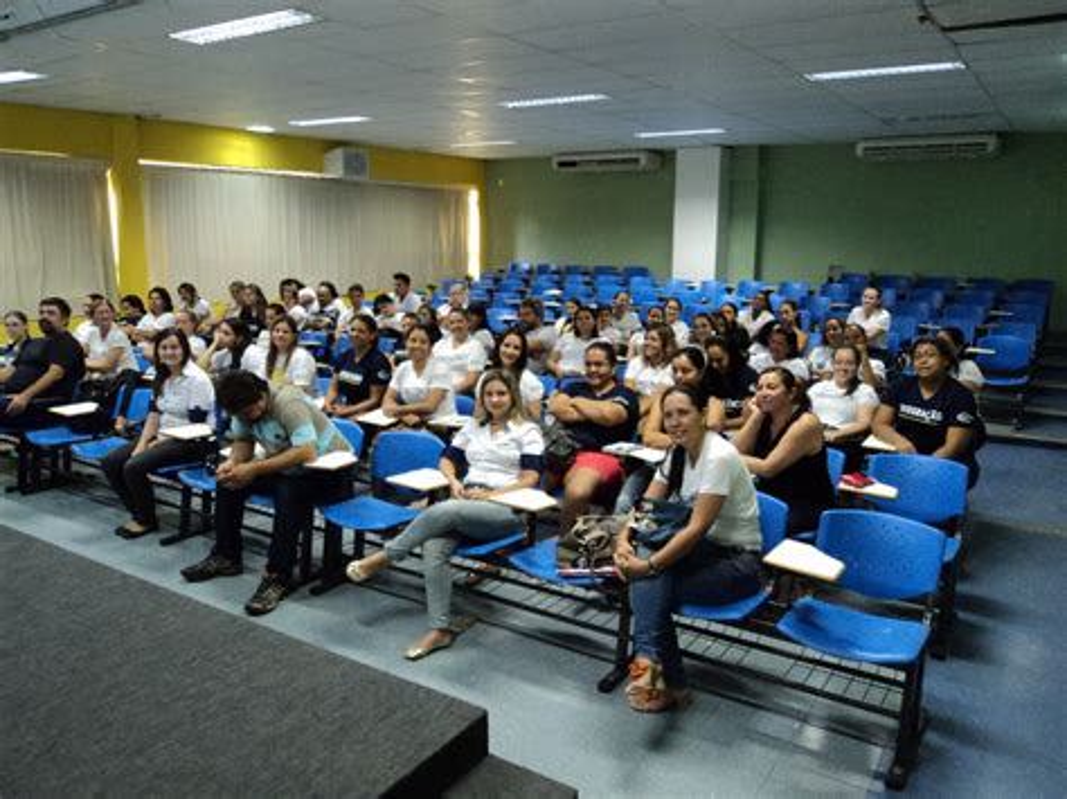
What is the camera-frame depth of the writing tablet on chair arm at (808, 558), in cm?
270.1
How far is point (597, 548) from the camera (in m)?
3.17
